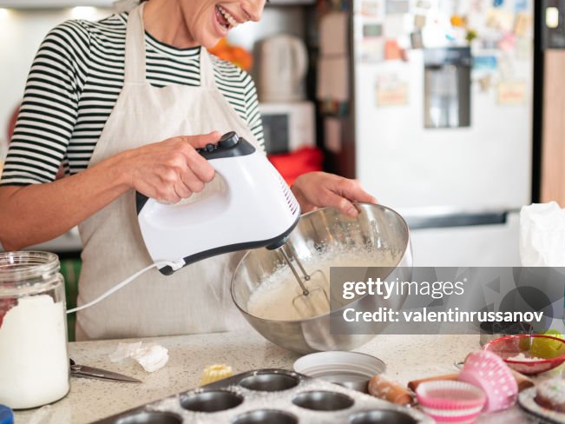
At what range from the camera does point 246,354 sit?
3.93 feet

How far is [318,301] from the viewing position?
1267mm

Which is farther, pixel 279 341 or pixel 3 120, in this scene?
pixel 3 120

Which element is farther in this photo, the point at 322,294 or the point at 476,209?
the point at 476,209

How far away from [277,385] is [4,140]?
7.90ft

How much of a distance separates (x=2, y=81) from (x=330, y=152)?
4.37 feet

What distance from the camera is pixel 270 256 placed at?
1.31 m

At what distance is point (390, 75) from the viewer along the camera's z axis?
269 cm

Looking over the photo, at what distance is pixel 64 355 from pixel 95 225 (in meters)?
0.45

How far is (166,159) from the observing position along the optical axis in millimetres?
1086

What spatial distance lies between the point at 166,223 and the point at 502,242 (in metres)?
1.96

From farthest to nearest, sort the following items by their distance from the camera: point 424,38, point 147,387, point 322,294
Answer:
1. point 424,38
2. point 322,294
3. point 147,387

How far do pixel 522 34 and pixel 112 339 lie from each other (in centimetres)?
197

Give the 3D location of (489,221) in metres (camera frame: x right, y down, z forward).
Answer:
(0.75, 0.03, 2.84)

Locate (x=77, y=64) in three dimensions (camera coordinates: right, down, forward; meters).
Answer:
(-0.36, -0.26, 1.35)

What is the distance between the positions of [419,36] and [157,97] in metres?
1.49

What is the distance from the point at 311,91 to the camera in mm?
3221

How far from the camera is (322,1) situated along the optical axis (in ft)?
9.73

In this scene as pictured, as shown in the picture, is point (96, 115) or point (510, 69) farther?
point (510, 69)

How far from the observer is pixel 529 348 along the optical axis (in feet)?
3.86

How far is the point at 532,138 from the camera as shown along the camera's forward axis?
2873mm

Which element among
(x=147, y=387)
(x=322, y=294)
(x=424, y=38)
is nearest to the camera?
(x=147, y=387)

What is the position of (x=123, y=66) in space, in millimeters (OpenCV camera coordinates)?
(-296, -271, 1424)
